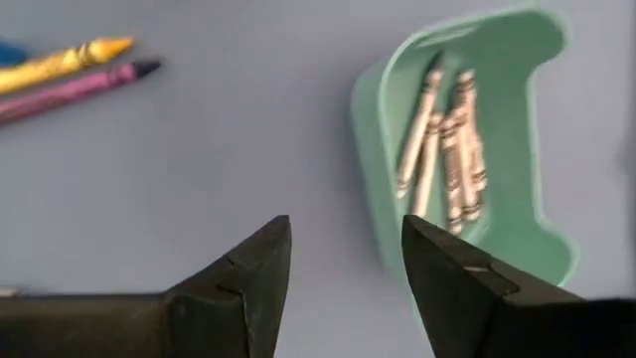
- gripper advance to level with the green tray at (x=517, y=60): 9 centimetres
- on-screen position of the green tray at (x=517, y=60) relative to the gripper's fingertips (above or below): above
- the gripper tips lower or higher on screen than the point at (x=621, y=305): higher
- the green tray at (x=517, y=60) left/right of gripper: right
